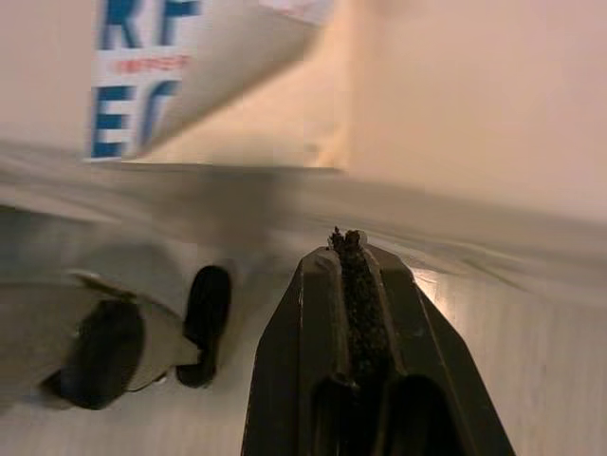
Camera-to-spot at pixel (138,41) range?
A. 62 inches B. 15 inches C. 30 inches D. 7 inches
-> D.
What's the range from the camera to the spot at pixel (296,71)?
A. 7 inches B. 15 inches
-> A.
How far does the camera sit from the spot at pixel (94,21)?
A. 17 inches B. 8 inches
-> B.
Between the spot at pixel (366,337) and the spot at pixel (375,163), which is nearer the lens?
A. the spot at pixel (366,337) B. the spot at pixel (375,163)
-> A.
The spot at pixel (296,71) is how far from the spot at pixel (94,21)?
A. 2 inches B. 4 inches C. 1 inch
-> B.
Estimate how far the spot at pixel (375,163) lies from the spot at pixel (366,337) in the physical scene.
A. 9 inches B. 5 inches
-> B.
Tell me the distance from the camera to the spot at pixel (201,111).
A. 15 inches B. 3 inches C. 7 inches
-> C.
How far is the spot at pixel (201,111) located from the spot at pixel (138,41)?
A. 3 inches B. 5 inches C. 2 inches
-> C.
